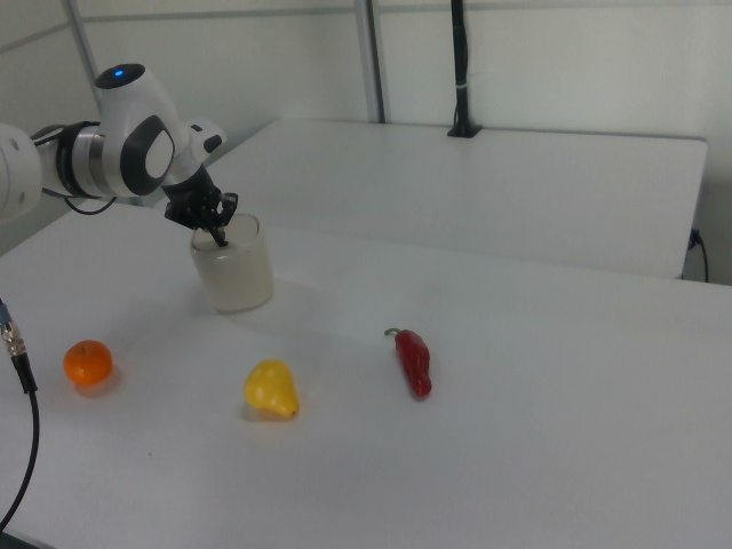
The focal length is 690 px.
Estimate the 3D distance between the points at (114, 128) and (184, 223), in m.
0.285
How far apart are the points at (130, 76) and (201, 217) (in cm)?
29.4
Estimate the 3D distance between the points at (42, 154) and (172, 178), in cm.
18.7
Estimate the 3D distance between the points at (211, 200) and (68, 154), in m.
0.255
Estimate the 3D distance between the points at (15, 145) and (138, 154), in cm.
21.2
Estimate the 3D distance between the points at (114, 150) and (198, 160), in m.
0.170
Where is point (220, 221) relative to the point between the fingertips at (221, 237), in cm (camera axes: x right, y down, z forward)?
0.8, -2.5, -4.6
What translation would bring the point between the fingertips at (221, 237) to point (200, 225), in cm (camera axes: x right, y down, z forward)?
-2.6, -1.7, -4.4
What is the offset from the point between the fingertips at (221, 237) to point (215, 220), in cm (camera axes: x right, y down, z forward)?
0.2, -2.6, -5.5
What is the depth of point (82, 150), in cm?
91.5
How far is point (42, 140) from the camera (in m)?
0.924
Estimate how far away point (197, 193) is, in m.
1.089
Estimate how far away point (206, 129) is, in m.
1.064
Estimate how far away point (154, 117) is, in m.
0.951
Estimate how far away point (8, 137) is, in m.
0.706
